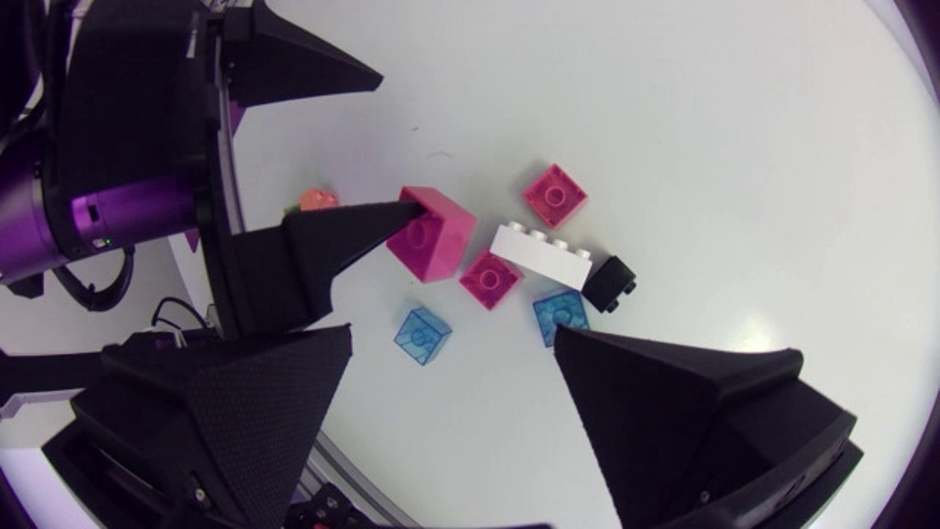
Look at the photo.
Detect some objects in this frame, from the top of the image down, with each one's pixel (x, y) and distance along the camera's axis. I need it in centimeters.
- pink block: [555, 197], 20.9 cm
- pink toy brick: [313, 199], 27.6 cm
- pink block: [432, 246], 13.8 cm
- white toy brick: [532, 250], 20.3 cm
- pink block: [489, 278], 22.8 cm
- black toy brick: [602, 290], 18.3 cm
- translucent blue toy brick: [566, 309], 20.1 cm
- translucent blue toy brick: [422, 335], 23.9 cm

